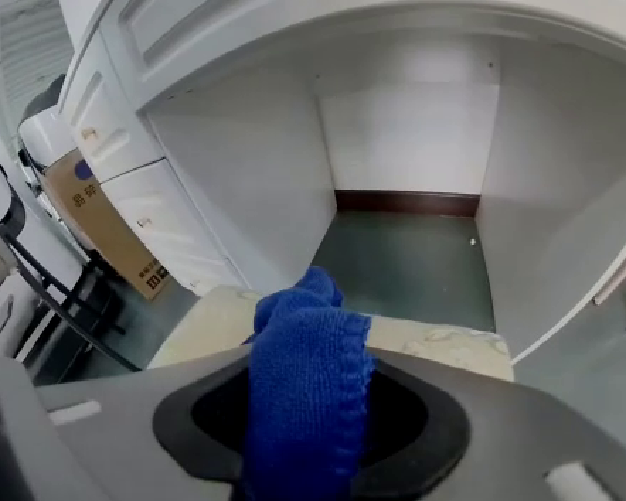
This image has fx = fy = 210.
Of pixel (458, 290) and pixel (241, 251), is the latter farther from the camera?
no
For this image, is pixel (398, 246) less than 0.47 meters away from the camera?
no
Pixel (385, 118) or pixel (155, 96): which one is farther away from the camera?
pixel (385, 118)
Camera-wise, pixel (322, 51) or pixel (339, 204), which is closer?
pixel (322, 51)
